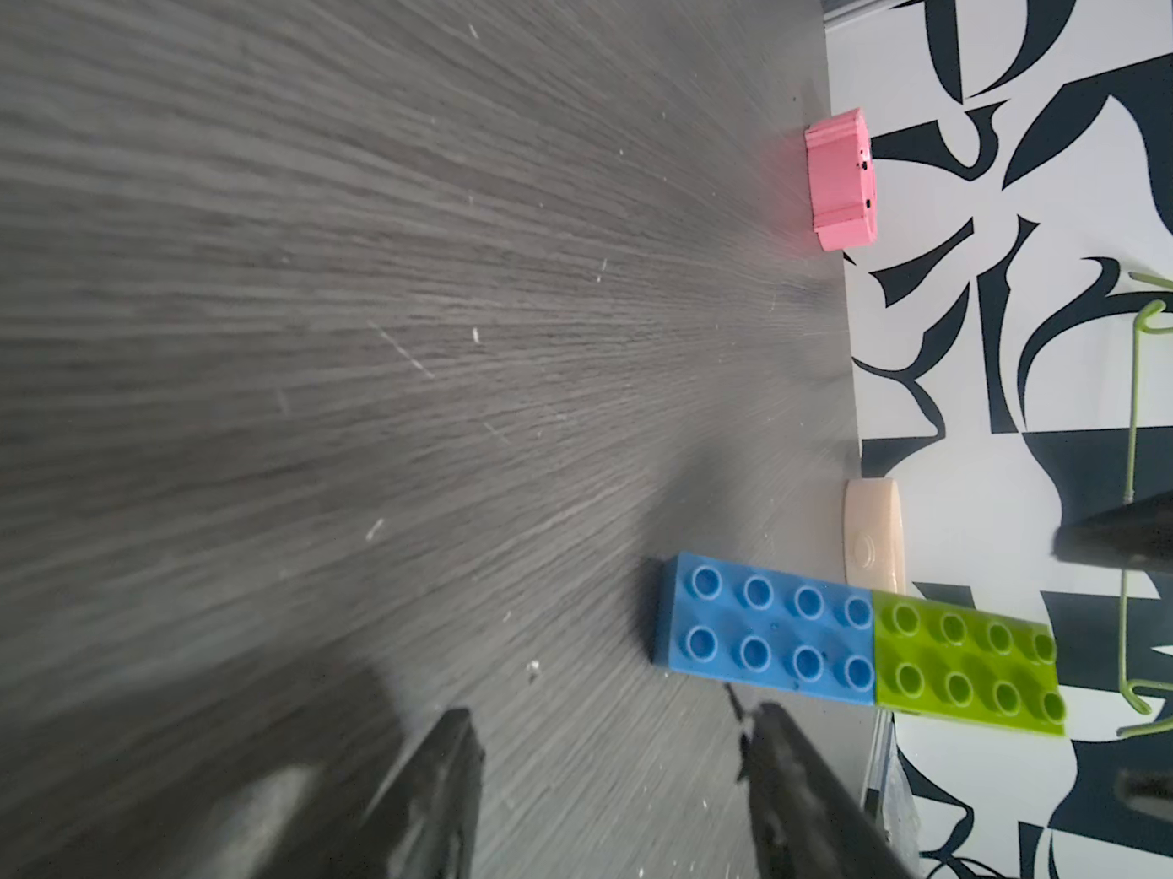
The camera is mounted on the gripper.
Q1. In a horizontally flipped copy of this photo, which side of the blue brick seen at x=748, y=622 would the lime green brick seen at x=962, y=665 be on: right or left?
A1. Left

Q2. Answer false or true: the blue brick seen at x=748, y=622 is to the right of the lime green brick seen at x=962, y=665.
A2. False

